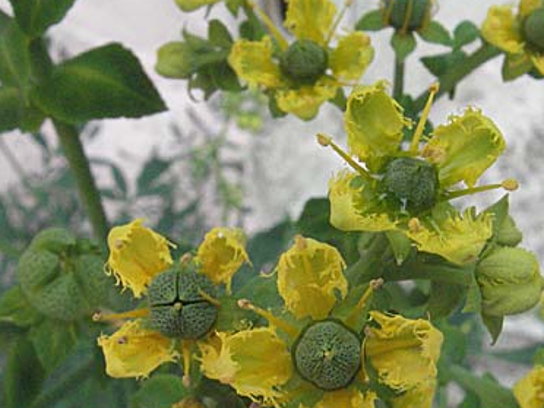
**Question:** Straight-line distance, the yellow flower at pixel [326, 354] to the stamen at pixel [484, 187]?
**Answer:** 21 mm

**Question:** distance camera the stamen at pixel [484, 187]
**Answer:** 109 mm

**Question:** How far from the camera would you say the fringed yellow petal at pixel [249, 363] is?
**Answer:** 106 mm

